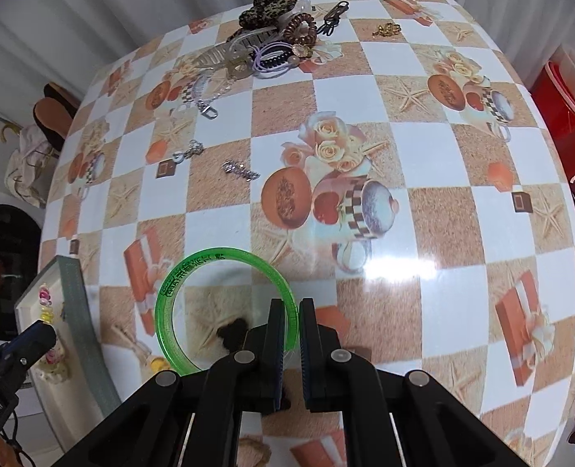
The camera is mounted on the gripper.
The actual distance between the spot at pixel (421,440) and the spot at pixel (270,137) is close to 23.0cm.
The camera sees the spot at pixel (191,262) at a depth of 12.8cm.
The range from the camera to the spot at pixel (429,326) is 15.8cm.
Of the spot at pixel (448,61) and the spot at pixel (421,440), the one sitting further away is the spot at pixel (448,61).
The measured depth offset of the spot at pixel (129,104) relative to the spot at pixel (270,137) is 6.9cm.
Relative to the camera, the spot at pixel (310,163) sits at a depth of 20.5cm.
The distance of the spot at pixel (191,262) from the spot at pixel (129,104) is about 32.0cm.
